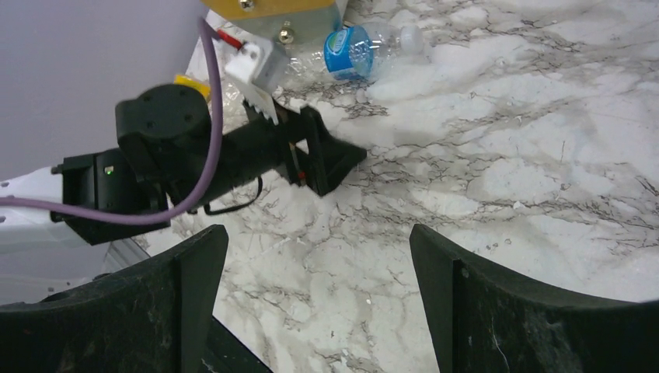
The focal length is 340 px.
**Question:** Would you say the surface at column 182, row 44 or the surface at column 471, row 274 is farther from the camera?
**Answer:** The surface at column 182, row 44

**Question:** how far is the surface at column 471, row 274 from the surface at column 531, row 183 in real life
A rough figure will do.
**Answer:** 0.29 m

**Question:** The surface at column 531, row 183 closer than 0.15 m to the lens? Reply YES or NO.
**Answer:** NO

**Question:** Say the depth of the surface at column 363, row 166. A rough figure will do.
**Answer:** 0.44 m

